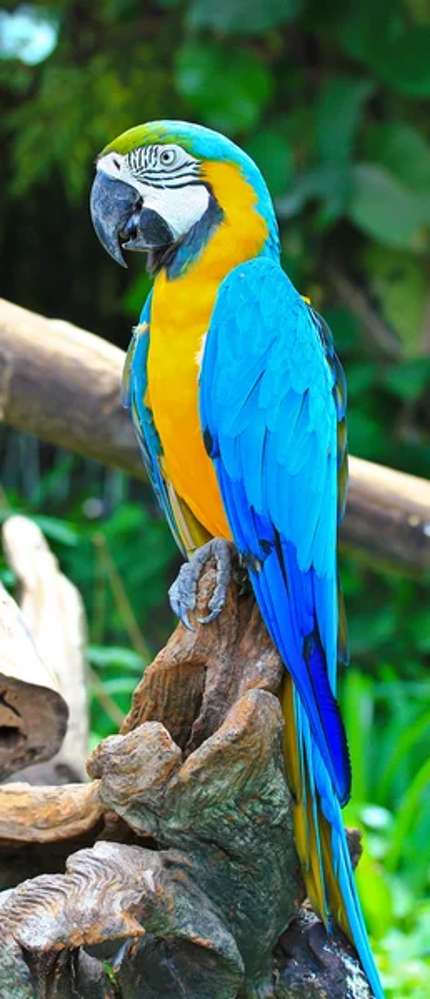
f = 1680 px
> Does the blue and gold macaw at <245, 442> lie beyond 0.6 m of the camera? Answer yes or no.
Yes
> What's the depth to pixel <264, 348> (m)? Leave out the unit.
1.31
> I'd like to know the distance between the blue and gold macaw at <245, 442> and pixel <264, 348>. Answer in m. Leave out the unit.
0.08
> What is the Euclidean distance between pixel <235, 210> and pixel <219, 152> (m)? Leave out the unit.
0.05
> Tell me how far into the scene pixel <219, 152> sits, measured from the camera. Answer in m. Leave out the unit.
1.32
